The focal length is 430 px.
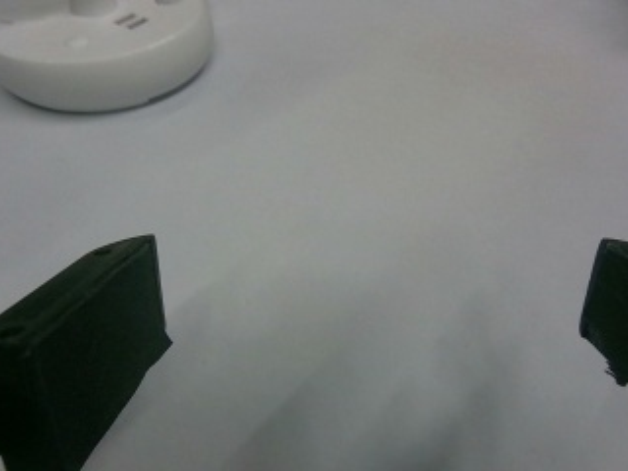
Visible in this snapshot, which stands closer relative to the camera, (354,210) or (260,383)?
(260,383)

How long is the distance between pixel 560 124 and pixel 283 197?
0.520 ft

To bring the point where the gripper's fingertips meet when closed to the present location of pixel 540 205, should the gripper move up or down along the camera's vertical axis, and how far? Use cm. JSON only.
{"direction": "up", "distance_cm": 2.1}

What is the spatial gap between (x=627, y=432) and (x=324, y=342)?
9.7 centimetres

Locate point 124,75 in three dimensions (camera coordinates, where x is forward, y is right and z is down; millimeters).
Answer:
(212, -93, -78)

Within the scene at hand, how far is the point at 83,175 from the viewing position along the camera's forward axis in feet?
0.639

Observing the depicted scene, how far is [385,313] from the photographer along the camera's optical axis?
0.152 m

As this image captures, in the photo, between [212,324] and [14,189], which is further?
[14,189]

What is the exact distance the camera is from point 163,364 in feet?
0.456

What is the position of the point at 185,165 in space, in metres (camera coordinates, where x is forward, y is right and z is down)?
(0.200, -0.059, -0.032)

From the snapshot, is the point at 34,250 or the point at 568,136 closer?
the point at 34,250

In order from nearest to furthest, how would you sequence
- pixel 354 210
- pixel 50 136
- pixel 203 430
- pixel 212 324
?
pixel 203 430
pixel 212 324
pixel 354 210
pixel 50 136

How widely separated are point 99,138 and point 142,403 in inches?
5.41

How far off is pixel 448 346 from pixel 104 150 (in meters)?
0.176

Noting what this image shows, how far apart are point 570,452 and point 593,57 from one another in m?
0.260

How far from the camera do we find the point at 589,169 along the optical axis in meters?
0.202

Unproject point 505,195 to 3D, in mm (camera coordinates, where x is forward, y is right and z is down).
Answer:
(190, 87, -18)

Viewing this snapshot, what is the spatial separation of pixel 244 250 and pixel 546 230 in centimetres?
12.7

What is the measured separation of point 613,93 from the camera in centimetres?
24.6

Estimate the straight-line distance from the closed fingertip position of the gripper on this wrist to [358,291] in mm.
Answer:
46

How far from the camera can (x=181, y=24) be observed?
0.229 metres

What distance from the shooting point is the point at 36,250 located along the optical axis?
16.8 centimetres

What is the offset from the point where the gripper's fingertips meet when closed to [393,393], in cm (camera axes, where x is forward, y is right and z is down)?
(2.1, 1.1, 4.2)

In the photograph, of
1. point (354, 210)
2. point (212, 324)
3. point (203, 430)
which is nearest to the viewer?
point (203, 430)

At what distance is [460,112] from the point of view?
0.755ft

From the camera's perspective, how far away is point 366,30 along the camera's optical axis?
0.952 feet

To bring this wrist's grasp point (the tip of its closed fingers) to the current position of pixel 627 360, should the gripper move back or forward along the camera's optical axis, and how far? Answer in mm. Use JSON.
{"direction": "back", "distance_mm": 38}
